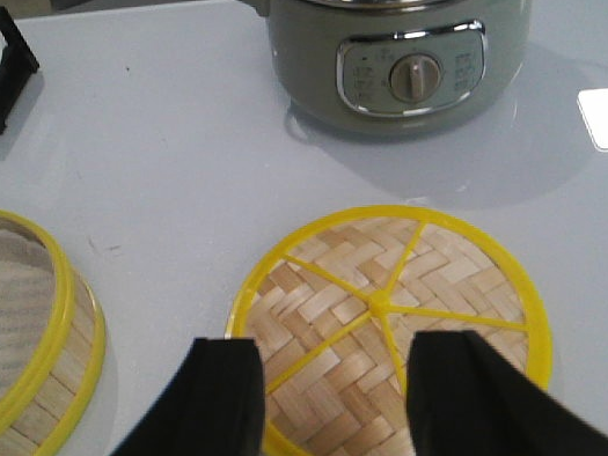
What's the distance to point (341, 322) from the camera position?
(A) 38.1 cm
(B) 57.3 cm
(A) 38.1 cm

Point (341, 322) to point (285, 129), how far?
(A) 15.8 cm
(B) 25.5 cm
(B) 25.5 cm

How far would I have to move to get from point (364, 178) to point (269, 164) in a straight line?
(A) 9.3 cm
(B) 4.3 cm
(A) 9.3 cm

